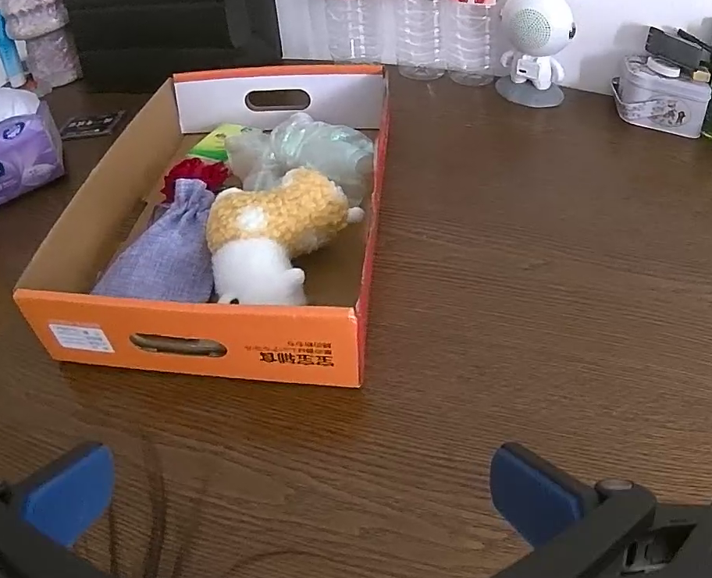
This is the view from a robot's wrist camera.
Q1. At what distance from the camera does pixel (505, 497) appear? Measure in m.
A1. Depth: 0.122 m.

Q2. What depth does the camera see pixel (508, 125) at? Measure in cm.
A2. I'd estimate 58.5 cm.

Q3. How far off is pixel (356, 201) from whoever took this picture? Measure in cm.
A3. Its depth is about 44.8 cm.

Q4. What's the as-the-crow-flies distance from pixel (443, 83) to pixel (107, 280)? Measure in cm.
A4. Roughly 45.8 cm.

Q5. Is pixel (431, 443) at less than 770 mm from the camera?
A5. Yes

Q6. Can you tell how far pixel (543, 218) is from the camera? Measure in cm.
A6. The camera is 47.2 cm from pixel (543, 218).

